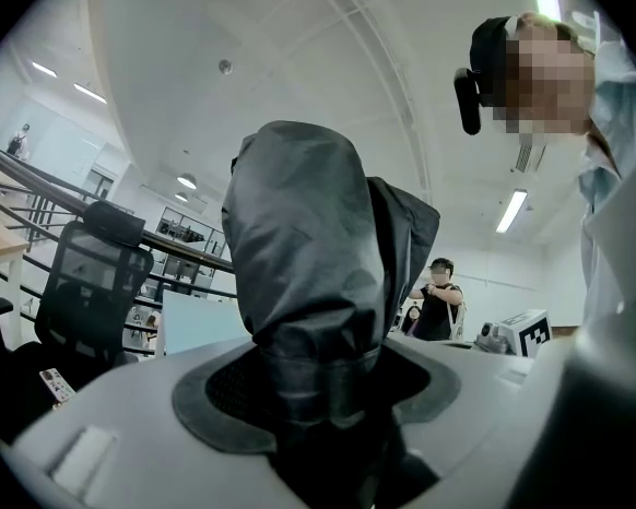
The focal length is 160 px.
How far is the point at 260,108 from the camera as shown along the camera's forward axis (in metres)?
2.290

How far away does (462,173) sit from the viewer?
7.302 ft

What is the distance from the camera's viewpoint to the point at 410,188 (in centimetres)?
341.2

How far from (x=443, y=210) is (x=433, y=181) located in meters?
1.096

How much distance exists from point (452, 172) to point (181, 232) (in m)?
8.529

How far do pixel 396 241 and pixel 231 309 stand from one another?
3.581 ft

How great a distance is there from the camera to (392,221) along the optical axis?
105 millimetres

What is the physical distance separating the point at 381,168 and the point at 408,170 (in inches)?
21.79

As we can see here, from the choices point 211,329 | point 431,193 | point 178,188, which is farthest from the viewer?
point 178,188

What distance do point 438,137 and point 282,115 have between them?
2631 millimetres

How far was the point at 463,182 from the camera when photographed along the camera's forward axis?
2.397 metres

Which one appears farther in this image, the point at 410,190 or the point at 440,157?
the point at 410,190

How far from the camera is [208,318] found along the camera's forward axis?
0.689m

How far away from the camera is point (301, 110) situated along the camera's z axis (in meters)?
2.281

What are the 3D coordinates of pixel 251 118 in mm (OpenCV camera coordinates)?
(-1273, -2612, 2509)

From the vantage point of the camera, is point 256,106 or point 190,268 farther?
point 190,268

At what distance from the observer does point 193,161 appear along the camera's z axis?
386.6 centimetres

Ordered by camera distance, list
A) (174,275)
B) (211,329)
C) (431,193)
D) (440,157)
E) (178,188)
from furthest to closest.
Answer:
(174,275) > (178,188) > (431,193) > (440,157) > (211,329)

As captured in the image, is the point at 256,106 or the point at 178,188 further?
the point at 178,188

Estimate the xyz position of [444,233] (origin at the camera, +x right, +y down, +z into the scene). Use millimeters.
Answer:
(3288, -559, 3656)

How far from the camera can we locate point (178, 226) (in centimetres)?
537.6

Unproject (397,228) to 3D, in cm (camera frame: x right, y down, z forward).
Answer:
(5.4, -1.8, 10.5)

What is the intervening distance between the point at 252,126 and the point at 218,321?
3618mm
